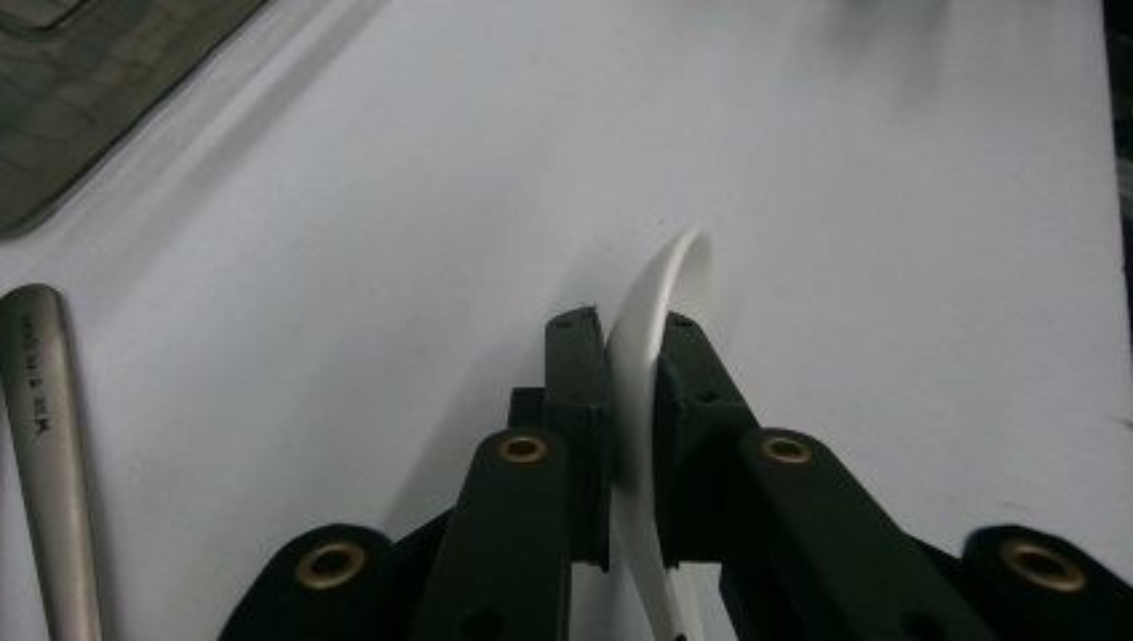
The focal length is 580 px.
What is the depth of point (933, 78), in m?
0.200
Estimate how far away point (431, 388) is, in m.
0.134
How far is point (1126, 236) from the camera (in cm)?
18.7
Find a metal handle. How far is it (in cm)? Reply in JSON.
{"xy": [44, 442], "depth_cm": 11.7}
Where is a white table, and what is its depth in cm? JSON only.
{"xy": [859, 161], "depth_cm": 17.9}
